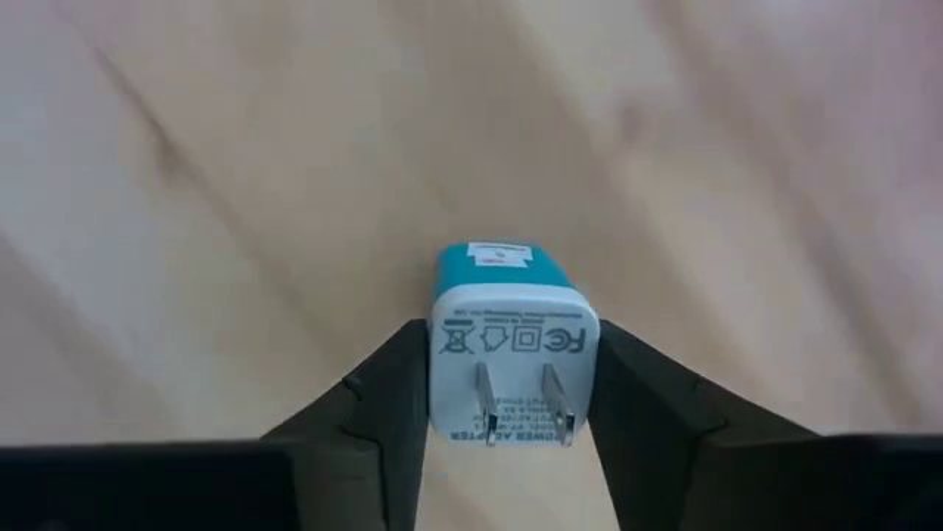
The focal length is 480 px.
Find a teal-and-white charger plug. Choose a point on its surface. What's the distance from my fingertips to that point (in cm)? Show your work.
Where the fingertips would meet: pixel (517, 346), depth ≈ 10.9 cm
Teal-and-white charger plug: pixel (509, 316), depth ≈ 9.6 cm
Forward = object depth - fingertip depth = 9.6 - 10.9 = -1.3 cm
Right of the fingertips ≈ -0.3 cm
Down from the fingertips ≈ -0.8 cm
Distance = √(forward² + right² + down²) = √((-1.3)² + (-0.3)² + (-0.8)²) = 1.6 cm
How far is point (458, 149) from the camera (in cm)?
13.9
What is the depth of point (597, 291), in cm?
14.9
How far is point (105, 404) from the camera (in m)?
0.134
